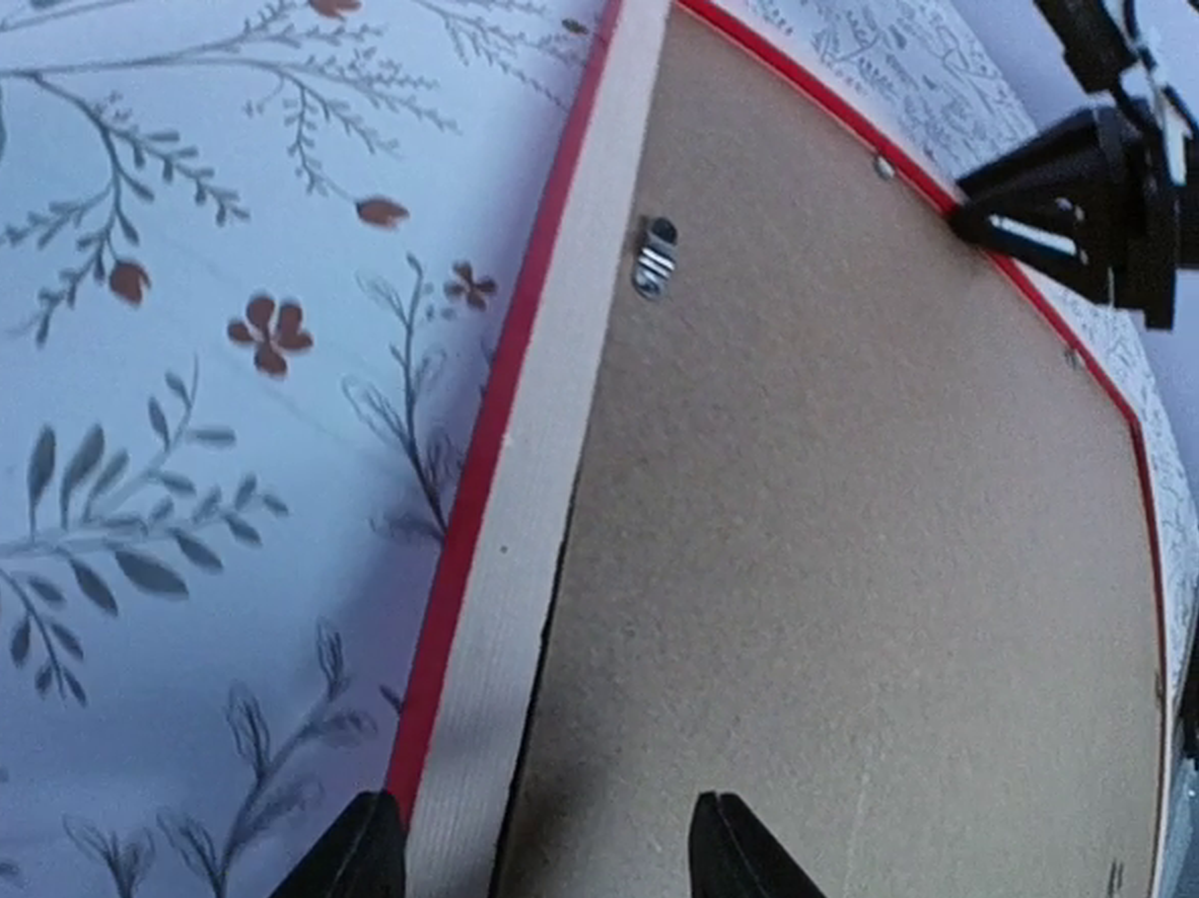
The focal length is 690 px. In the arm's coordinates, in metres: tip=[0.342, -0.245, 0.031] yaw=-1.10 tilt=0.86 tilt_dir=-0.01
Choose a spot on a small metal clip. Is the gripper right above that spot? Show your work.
Small metal clip: at (656, 264)
Where the gripper would land: (514, 812)
Error right in the picture ≈ 0.042 m
Error up in the picture ≈ 0.121 m
Picture right, in the arm's axes = (cos(yaw), sin(yaw)) = (cos(-1.10), sin(-1.10)) = (0.454, -0.891)
Picture up, in the arm's axes = (-sin(yaw), cos(yaw)) = (0.891, 0.454)
Move = error right × picture right + error up × picture up = 0.042 × (0.454, -0.891) + 0.121 × (0.891, 0.454) = (0.127, 0.018) m
Goal = tip + move = (0.342, -0.245) + (0.127, 0.018) = (0.469, -0.227) m
Length of the move = √(0.127² + 0.018²) = 0.128 m
Lined up (within 0.02 m)? 0.128 ≥ 0.02, so no
